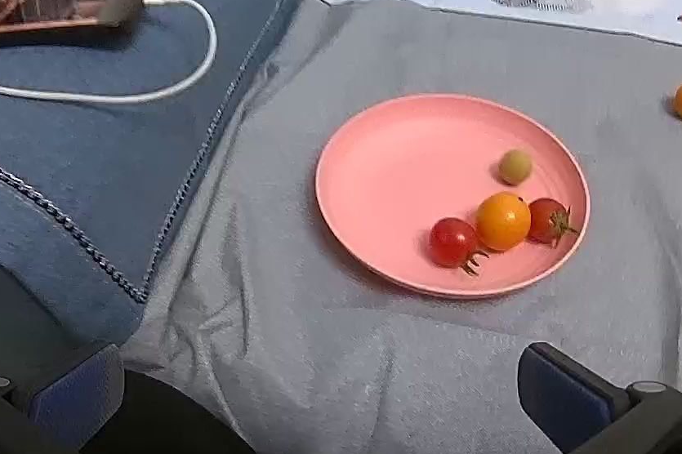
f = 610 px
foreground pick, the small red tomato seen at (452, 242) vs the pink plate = The small red tomato.
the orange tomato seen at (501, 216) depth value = 39.1 cm.
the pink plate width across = 19.7 cm.
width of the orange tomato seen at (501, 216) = 3.8 cm.
